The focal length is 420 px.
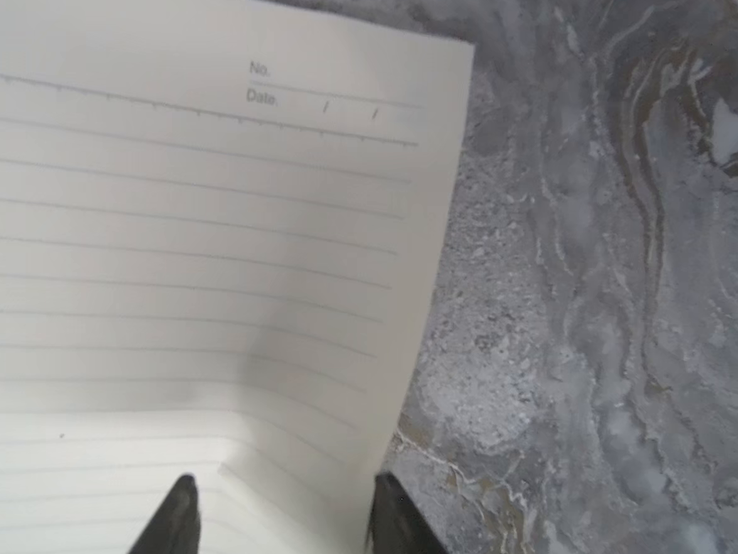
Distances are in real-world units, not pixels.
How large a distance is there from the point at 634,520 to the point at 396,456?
13.0cm

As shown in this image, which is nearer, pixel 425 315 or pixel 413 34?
pixel 413 34

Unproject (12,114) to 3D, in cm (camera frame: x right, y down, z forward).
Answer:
(-7.9, -3.4, 8.0)

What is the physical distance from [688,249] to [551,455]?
8.9cm

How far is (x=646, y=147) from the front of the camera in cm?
16.3

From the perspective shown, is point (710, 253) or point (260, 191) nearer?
point (260, 191)

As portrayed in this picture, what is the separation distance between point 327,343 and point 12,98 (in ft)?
0.33

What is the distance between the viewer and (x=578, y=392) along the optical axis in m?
0.18

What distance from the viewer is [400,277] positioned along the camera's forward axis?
0.14m

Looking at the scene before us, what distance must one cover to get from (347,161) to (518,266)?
7.0 centimetres

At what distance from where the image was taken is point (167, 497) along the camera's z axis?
7.4 centimetres

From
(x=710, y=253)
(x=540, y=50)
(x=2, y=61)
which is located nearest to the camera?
(x=2, y=61)

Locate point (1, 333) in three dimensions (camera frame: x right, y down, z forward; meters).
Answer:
(-0.089, 0.013, 0.088)

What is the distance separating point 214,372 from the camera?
0.12m

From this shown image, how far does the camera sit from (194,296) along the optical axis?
109 millimetres

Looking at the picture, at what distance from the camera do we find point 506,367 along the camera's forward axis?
0.16 metres

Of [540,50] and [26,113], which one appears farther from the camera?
[540,50]

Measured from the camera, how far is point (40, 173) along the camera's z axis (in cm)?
8.5

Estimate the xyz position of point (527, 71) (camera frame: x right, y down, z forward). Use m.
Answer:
(0.046, -0.058, 0.136)

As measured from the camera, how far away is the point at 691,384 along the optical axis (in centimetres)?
20.7

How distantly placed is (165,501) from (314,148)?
0.08 meters

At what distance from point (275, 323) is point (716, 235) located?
0.17m

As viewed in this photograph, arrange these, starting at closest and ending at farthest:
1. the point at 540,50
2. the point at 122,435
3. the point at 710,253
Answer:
the point at 122,435 → the point at 540,50 → the point at 710,253
